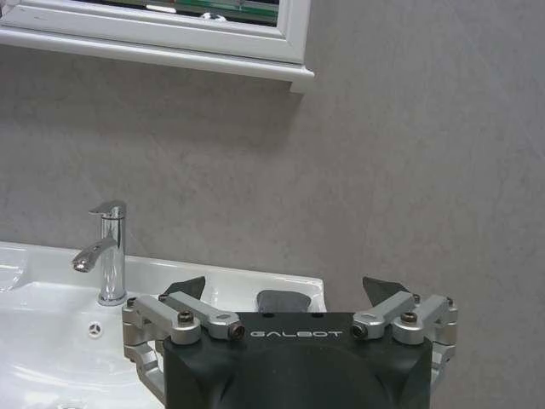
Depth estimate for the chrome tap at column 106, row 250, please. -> The depth is 57.3 cm.
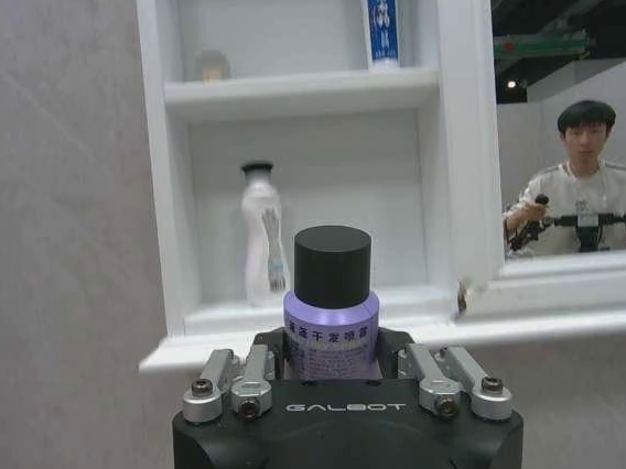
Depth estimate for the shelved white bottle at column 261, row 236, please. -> The depth is 42.8 cm.
